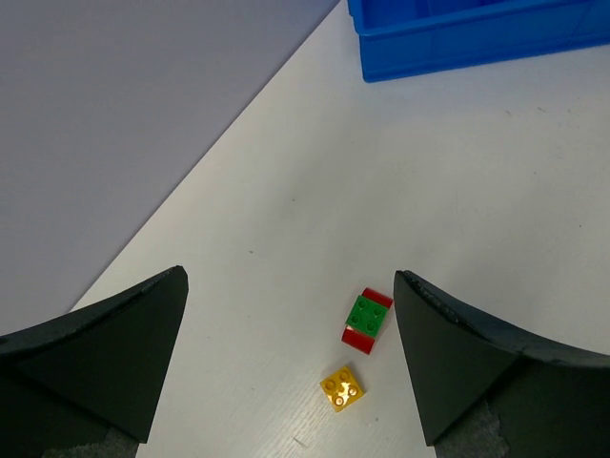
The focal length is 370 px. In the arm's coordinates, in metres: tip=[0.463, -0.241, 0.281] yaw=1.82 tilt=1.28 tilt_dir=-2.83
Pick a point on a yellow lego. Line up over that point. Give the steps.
Yellow lego: at (341, 388)
Where the gripper would land: (350, 342)
Offset right in the image ~ -0.009 m
Offset up in the image ~ -0.044 m
Image right, in the arm's axes = (cos(yaw), sin(yaw)) = (cos(1.82), sin(1.82)) = (-0.247, 0.969)
Image up, in the arm's axes = (-sin(yaw), cos(yaw)) = (-0.969, -0.247)
Move = offset right * image right + offset up * image up = -0.009 * (-0.247, 0.969) + (-0.044) * (-0.969, -0.247) = (0.045, 0.002) m
Goal = tip + move = (0.463, -0.241) + (0.045, 0.002) = (0.508, -0.239) m
Length of the move = sqrt(0.045**2 + 0.002**2) = 0.045 m
Lined up already (within 0.02 m)? 0.045 >= 0.02, so no
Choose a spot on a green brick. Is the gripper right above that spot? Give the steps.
Green brick: at (367, 315)
Where the gripper would land: (350, 342)
Offset right in the image ~ 0.020 m
Offset up in the image ~ 0.022 m
Image right, in the arm's axes = (cos(yaw), sin(yaw)) = (cos(1.82), sin(1.82)) = (-0.247, 0.969)
Image up, in the arm's axes = (-sin(yaw), cos(yaw)) = (-0.969, -0.247)
Move = offset right * image right + offset up * image up = 0.020 * (-0.247, 0.969) + 0.022 * (-0.969, -0.247) = (-0.026, 0.014) m
Goal = tip + move = (0.463, -0.241) + (-0.026, 0.014) = (0.437, -0.227) m
Length of the move = sqrt((-0.026)**2 + 0.014**2) = 0.030 m
Lined up (within 0.02 m)? 0.030 >= 0.02, so no
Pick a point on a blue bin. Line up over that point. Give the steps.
Blue bin: at (410, 37)
Where the gripper would land: (350, 342)
Offset right in the image ~ 0.087 m
Offset up in the image ~ 0.332 m
Image right, in the arm's axes = (cos(yaw), sin(yaw)) = (cos(1.82), sin(1.82)) = (-0.247, 0.969)
Image up, in the arm's axes = (-sin(yaw), cos(yaw)) = (-0.969, -0.247)
Move = offset right * image right + offset up * image up = 0.087 * (-0.247, 0.969) + 0.332 * (-0.969, -0.247) = (-0.343, 0.002) m
Goal = tip + move = (0.463, -0.241) + (-0.343, 0.002) = (0.120, -0.239) m
Length of the move = sqrt((-0.343)**2 + 0.002**2) = 0.343 m
Lined up already (within 0.02 m)? 0.343 >= 0.02, so no
